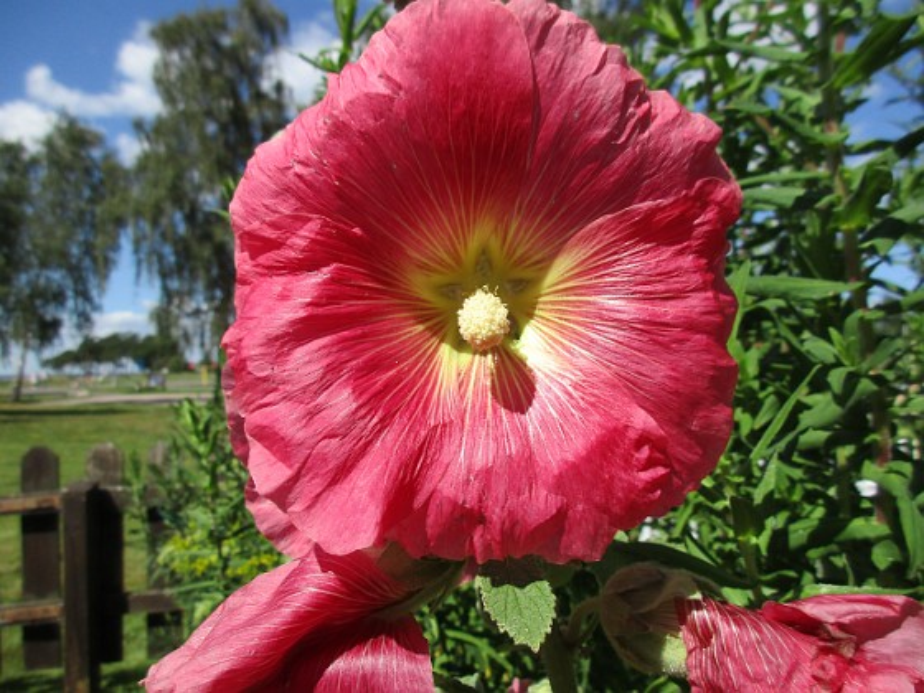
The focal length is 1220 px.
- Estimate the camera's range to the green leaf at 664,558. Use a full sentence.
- The image puts the green leaf at 664,558 at a depth of 0.386 meters.
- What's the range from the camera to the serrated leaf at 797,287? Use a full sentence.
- From the viewpoint of this photo, the serrated leaf at 797,287 is 0.462 meters away.
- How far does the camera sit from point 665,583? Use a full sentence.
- Judging by eye, point 665,583 is 0.367 meters from the camera.
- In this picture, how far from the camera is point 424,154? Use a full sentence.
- The image puts point 424,154 at a depth of 0.352 meters.
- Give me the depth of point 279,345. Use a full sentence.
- Point 279,345 appears at a camera distance of 0.347 meters.
